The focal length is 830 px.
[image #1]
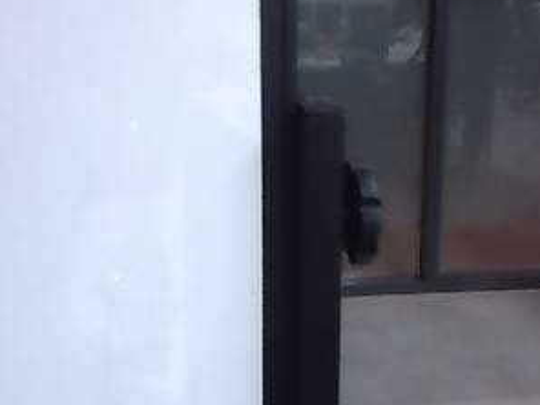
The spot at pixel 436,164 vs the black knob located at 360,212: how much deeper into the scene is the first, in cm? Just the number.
279.4
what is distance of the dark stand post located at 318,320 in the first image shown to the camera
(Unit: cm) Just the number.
39.7
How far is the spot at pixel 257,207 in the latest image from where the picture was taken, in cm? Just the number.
39.9
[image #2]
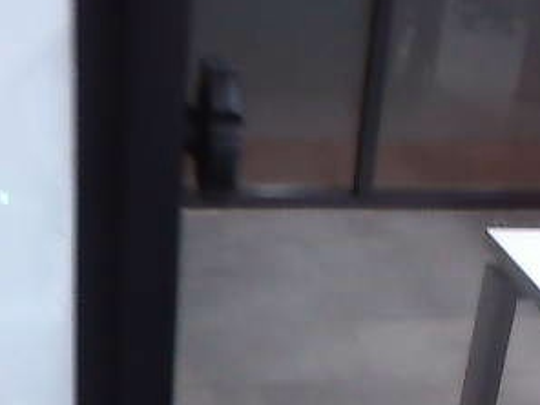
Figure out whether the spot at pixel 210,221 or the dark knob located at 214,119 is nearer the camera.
dark knob located at 214,119
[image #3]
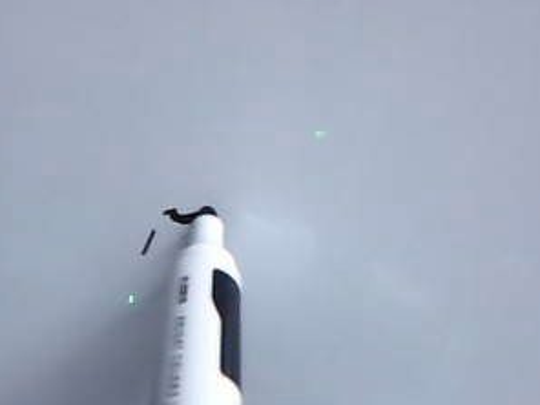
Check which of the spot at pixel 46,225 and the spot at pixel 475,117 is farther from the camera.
spot at pixel 46,225
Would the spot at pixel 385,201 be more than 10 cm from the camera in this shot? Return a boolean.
true
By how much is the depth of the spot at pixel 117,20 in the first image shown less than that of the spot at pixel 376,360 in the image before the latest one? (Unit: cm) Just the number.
183.1
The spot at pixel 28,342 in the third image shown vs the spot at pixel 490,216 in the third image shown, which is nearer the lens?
spot at pixel 490,216 in the third image shown
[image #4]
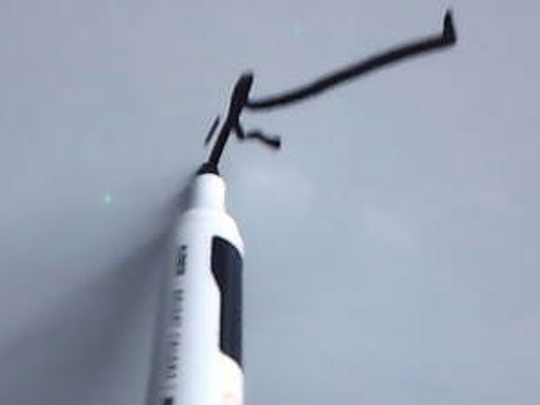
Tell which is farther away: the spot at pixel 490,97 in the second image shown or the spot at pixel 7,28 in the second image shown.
spot at pixel 490,97 in the second image shown
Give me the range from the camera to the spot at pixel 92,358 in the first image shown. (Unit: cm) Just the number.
40.4
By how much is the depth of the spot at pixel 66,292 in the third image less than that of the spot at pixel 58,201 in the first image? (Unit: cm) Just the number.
18.5
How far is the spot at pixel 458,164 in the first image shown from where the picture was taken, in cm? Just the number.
320.3
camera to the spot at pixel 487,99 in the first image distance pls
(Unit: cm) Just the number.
315.2
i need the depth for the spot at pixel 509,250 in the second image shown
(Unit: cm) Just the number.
109.9
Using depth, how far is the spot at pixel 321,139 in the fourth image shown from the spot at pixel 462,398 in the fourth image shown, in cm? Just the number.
6.2
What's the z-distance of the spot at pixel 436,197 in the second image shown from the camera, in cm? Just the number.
328.3
